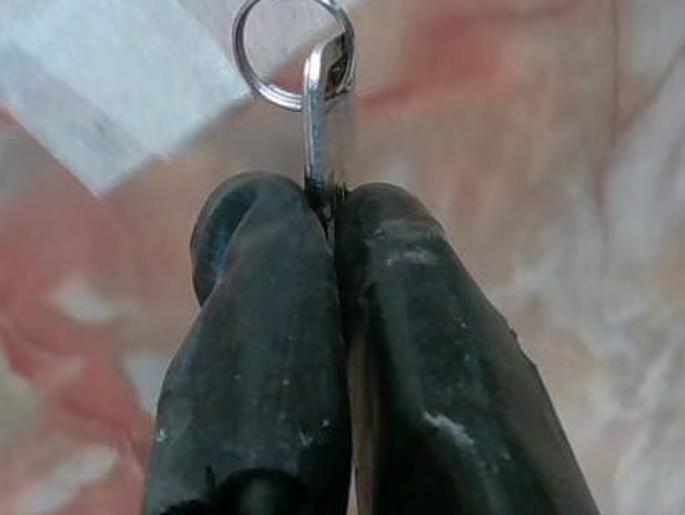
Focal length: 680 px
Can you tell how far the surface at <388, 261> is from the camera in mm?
72
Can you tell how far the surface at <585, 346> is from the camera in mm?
232
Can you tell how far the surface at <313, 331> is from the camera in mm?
63
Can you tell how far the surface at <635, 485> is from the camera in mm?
292
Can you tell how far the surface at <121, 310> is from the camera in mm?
148
